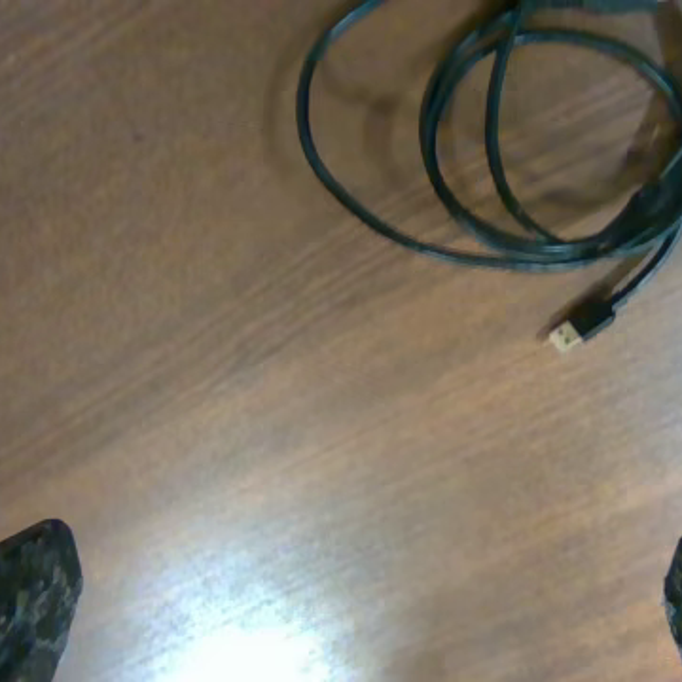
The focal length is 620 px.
distance gripper fingertips→the small connector at pixel column 588, row 319, in inches? Just the number.

9.5

